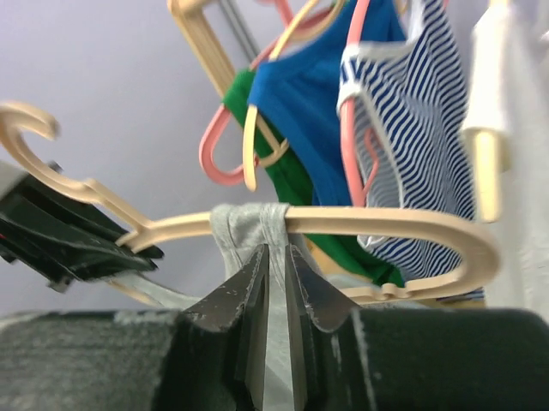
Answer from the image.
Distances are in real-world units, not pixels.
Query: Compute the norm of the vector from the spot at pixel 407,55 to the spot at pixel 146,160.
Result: 63 cm.
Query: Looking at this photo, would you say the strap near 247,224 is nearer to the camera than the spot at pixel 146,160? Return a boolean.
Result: True
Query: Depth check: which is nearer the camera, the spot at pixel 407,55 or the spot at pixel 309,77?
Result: The spot at pixel 407,55.
